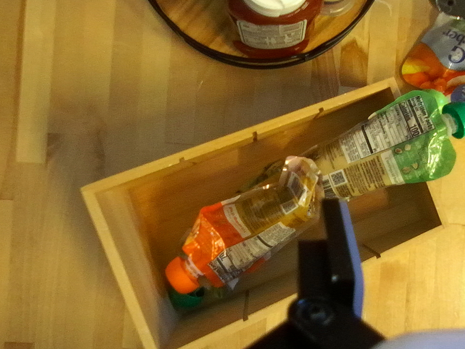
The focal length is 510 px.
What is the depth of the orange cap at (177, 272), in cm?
42.7
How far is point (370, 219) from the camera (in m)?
0.503
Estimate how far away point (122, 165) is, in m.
0.497
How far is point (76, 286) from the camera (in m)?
0.496
